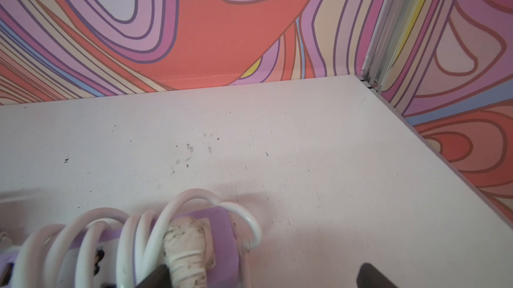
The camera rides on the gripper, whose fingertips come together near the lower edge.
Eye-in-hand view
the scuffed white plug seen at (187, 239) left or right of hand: Left.
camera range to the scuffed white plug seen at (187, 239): 4 in.
